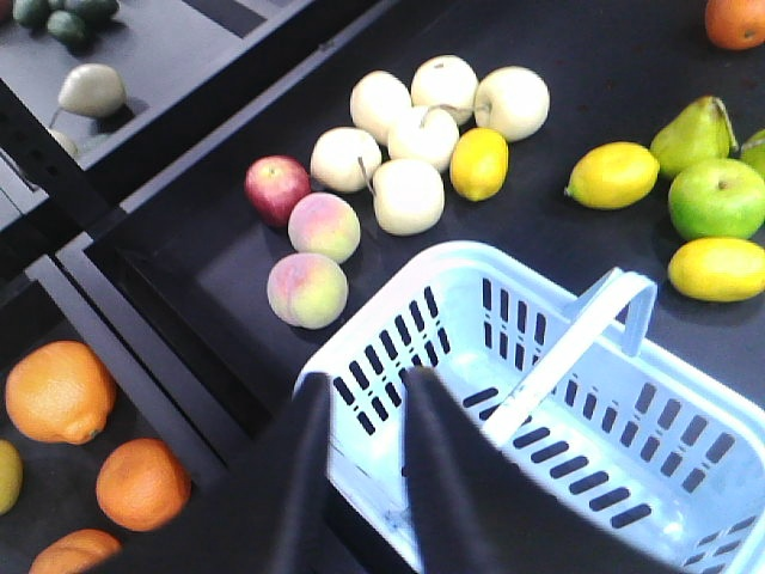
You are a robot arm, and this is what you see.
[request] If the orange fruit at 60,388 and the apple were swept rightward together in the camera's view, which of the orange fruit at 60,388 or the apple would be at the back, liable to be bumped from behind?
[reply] the orange fruit
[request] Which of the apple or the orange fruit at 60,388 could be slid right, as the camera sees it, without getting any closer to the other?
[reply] the apple
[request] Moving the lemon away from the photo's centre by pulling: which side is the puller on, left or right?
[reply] right
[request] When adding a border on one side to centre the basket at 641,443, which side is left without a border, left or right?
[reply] left
